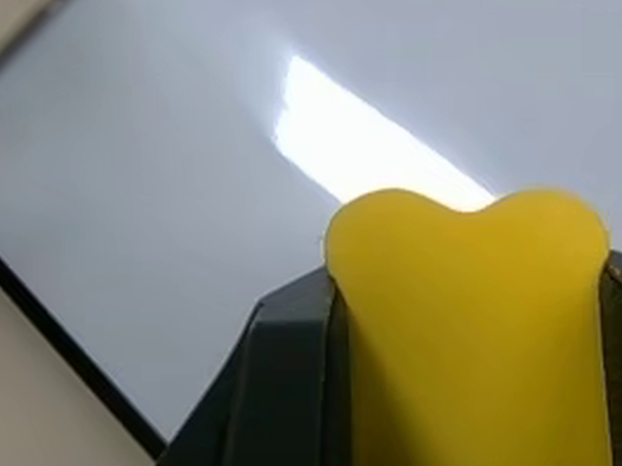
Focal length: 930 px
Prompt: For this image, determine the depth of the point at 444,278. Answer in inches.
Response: Approximately 3.7 in.

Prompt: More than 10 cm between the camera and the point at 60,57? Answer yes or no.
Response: Yes.

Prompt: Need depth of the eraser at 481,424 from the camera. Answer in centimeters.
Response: Approximately 8.9 cm.

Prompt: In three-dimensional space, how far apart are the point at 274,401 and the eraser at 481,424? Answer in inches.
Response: Approximately 1.1 in.

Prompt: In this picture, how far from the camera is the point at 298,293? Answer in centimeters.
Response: Approximately 9.2 cm.

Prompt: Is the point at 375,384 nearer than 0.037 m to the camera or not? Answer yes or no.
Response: No.

